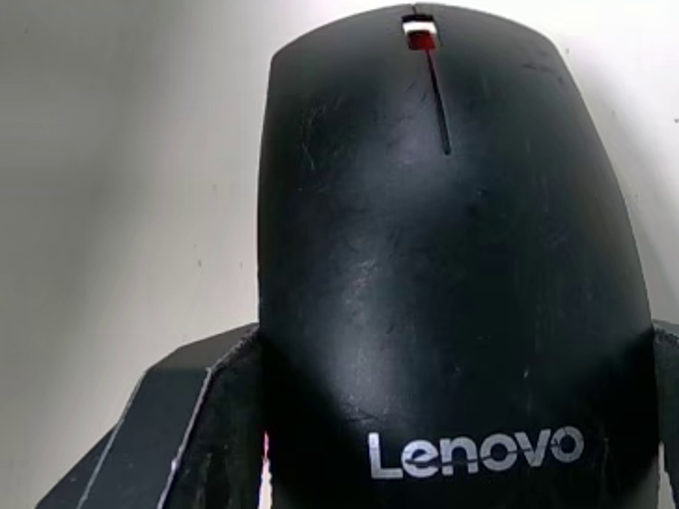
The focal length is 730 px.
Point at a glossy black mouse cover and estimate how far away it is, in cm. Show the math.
Pixel: (457, 321)
Opposite edges: (266, 358), (650, 334)
Apparent size = √((650 - 266)² + (358 - 334)²) = 385 px
Physical size ≈ 5.0 cm
Distance = focal length × physical size / apparent size = 730 × 5.0 / 385 = 9.5 cm
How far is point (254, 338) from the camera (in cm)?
9.4
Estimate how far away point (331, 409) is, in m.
0.085
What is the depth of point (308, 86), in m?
0.115
